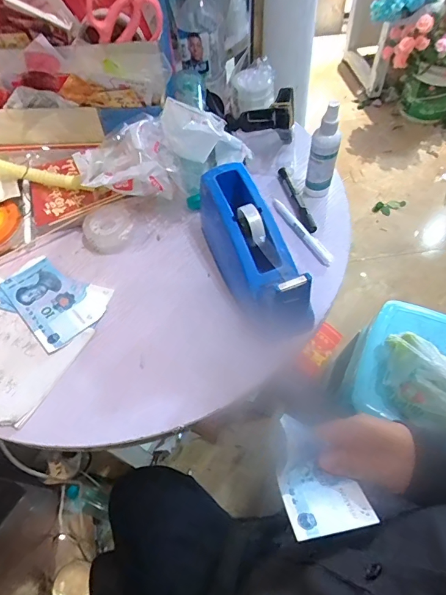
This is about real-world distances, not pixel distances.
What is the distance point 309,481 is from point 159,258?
13.33 inches

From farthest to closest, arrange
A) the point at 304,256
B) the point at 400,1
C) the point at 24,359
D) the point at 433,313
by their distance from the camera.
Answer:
the point at 400,1 → the point at 433,313 → the point at 304,256 → the point at 24,359

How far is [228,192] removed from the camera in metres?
0.476

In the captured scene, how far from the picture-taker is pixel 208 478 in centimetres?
105.8

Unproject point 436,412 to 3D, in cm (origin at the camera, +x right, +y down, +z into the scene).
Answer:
(34.2, 18.4, 63.0)

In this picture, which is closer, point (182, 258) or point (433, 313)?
point (182, 258)

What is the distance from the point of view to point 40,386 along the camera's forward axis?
454 mm

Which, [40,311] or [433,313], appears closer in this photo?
[40,311]

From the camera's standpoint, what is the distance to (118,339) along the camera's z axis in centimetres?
48.0

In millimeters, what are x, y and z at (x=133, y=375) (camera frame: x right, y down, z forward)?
(-104, 91, 456)

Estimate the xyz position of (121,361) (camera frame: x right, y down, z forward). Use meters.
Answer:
(-0.120, 0.076, 0.464)

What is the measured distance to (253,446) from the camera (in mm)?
1130

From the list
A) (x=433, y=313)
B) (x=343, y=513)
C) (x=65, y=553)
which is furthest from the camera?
(x=65, y=553)

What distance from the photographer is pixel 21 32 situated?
0.533 metres

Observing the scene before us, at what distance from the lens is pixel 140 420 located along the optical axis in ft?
1.407

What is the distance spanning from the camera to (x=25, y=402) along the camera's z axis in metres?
0.445

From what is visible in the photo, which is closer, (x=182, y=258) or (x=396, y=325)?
(x=182, y=258)

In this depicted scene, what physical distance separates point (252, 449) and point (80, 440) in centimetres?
79.7

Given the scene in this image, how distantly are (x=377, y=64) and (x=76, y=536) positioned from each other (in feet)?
6.532

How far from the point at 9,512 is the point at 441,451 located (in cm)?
97.6

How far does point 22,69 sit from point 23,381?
0.423 meters

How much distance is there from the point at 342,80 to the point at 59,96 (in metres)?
1.758

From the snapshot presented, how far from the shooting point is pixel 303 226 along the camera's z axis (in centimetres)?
54.8
